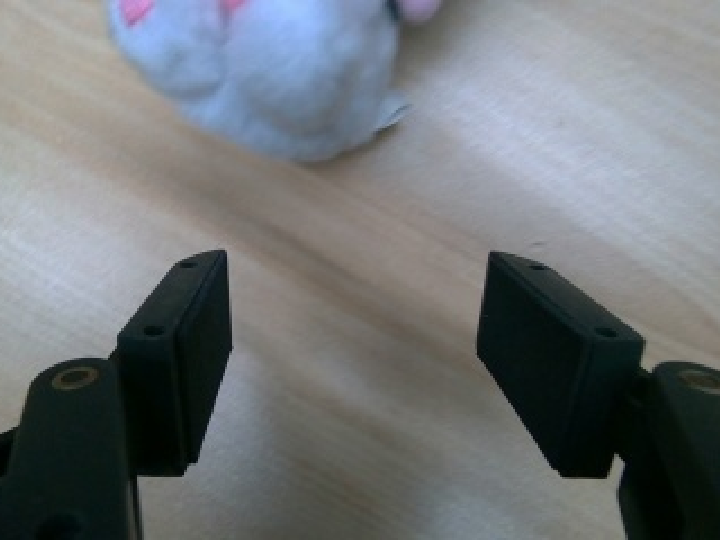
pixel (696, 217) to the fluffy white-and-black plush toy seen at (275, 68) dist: 11.4 centimetres
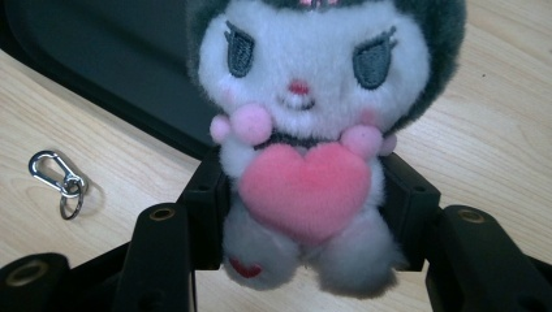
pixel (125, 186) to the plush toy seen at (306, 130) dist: 20.1 centimetres
